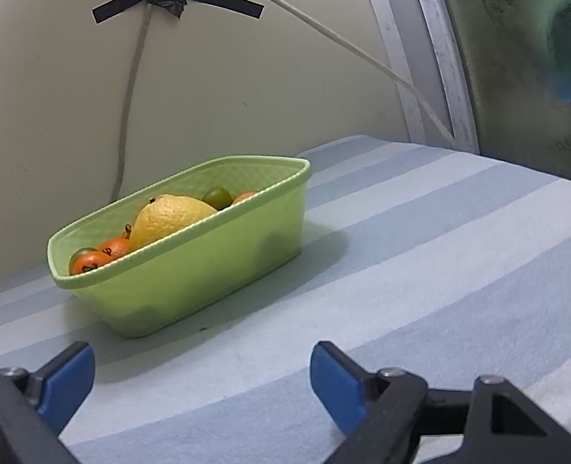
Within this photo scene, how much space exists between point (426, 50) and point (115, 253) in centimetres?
45.5

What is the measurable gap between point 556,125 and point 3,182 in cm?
61.8

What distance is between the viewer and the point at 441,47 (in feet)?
1.653

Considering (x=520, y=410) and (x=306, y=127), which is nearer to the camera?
(x=520, y=410)

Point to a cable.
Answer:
(129, 92)

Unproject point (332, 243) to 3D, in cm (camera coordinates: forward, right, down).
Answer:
(28.7, 3.0, 0.7)

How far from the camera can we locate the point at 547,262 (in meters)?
0.196

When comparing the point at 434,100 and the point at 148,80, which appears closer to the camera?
the point at 148,80

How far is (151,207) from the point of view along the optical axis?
10.19 inches

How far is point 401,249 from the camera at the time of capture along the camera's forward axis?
0.254m

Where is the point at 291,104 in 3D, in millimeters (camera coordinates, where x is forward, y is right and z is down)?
(541, 11, -154)

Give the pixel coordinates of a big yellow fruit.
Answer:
(171, 219)

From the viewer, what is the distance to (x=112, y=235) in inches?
14.25

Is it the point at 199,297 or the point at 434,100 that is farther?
the point at 434,100

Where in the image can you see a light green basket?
[204,270]

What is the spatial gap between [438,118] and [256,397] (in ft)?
1.584

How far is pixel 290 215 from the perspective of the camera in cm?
26.8

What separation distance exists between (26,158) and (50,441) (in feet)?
1.627

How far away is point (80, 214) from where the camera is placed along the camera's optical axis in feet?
1.646

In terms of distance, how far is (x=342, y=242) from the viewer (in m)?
0.285
